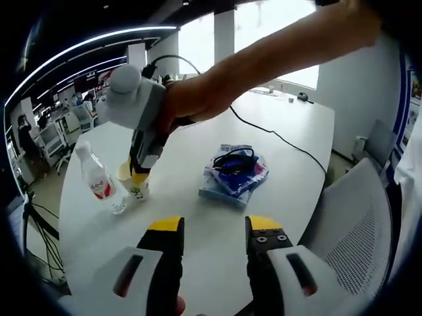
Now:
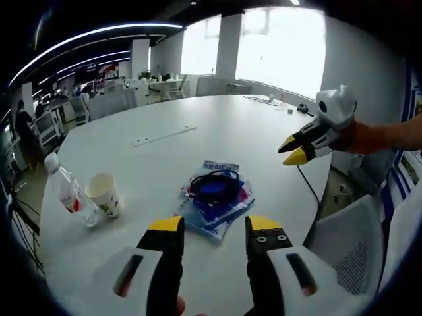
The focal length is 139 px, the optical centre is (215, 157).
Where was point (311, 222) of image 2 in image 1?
[319, 192]
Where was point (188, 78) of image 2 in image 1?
[188, 77]
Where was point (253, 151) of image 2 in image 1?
[261, 135]
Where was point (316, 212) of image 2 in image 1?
[323, 181]
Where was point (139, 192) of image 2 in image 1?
[165, 176]
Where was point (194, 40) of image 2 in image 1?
[190, 39]
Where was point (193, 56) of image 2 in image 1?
[190, 55]
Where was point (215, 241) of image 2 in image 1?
[241, 207]
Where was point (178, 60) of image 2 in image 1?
[175, 61]
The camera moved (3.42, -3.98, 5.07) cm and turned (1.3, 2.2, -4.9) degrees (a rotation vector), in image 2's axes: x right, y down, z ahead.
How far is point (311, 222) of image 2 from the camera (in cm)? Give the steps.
In image 1: (319, 192)
Lens distortion: too large to triangulate
Depth ~ 25.0 cm
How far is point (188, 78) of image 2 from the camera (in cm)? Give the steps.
In image 1: (188, 77)
Lens distortion: too large to triangulate
Depth ~ 377.5 cm
